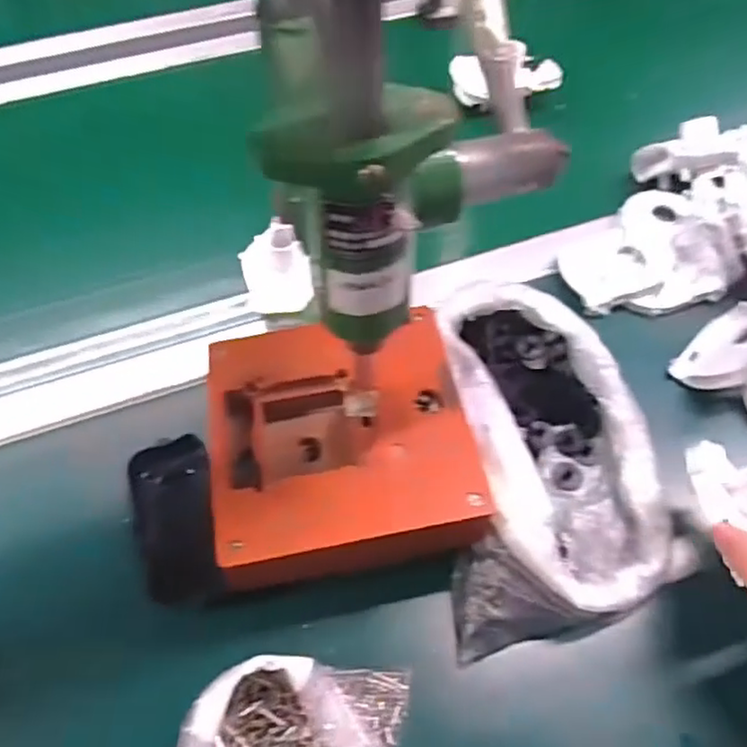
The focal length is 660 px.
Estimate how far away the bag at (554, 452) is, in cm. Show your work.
Edges: (523, 283), (537, 640)
Real size ≈ 23.0 cm
Apparent size = √((537 - 523)² + (640 - 283)²) = 357 px
Depth = focal length × real size / apparent size = 660 × 23.0 / 357 = 42.5 cm
